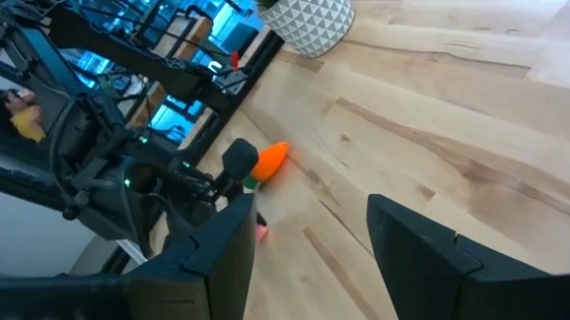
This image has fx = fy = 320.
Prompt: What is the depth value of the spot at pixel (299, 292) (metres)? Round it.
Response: Roughly 0.37 metres.

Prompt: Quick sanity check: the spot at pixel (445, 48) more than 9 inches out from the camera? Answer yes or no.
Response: Yes.

